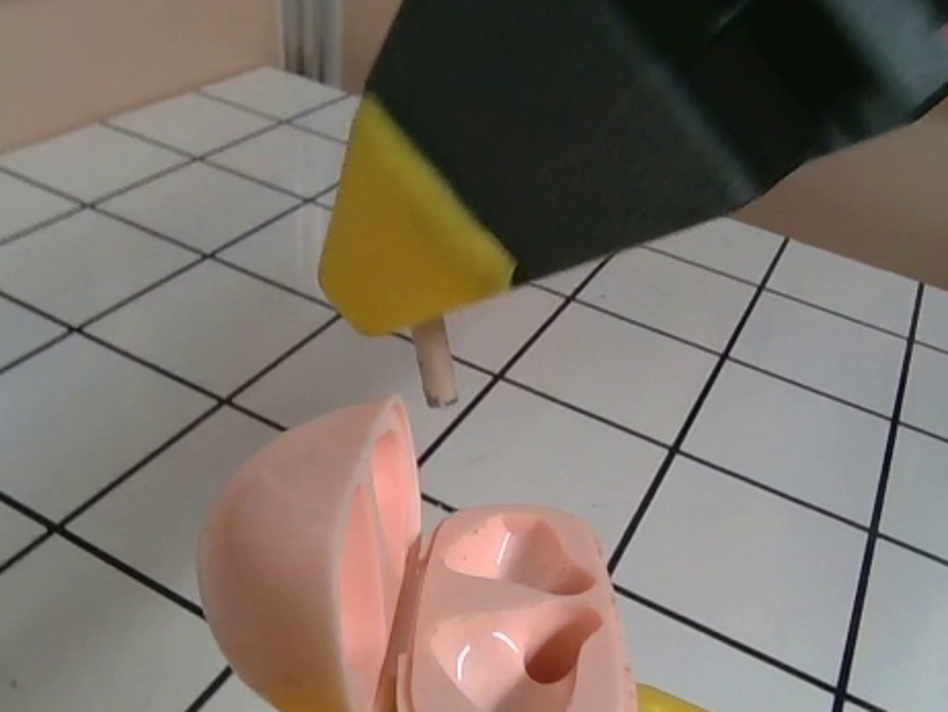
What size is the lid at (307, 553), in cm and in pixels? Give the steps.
Physical span ≈ 2.8 cm
Endpoints: (281, 711), (330, 416)
Span in pixels = √((330 - 281)² + (711 - 416)²) = 299 px
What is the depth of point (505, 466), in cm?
38.5
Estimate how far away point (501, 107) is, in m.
0.11
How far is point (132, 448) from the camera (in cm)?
36.3
